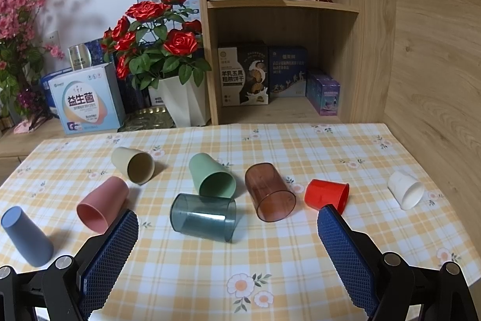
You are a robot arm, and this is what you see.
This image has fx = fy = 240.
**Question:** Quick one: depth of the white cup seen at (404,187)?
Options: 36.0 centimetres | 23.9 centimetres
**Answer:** 36.0 centimetres

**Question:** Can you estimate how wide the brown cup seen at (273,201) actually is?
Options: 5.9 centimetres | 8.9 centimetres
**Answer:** 5.9 centimetres

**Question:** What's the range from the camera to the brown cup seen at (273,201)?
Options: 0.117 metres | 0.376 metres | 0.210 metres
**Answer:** 0.376 metres

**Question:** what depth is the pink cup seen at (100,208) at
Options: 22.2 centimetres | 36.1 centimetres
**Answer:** 36.1 centimetres

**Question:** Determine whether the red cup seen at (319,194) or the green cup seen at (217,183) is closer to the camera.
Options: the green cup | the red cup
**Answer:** the red cup

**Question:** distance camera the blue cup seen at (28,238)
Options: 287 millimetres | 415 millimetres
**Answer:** 287 millimetres

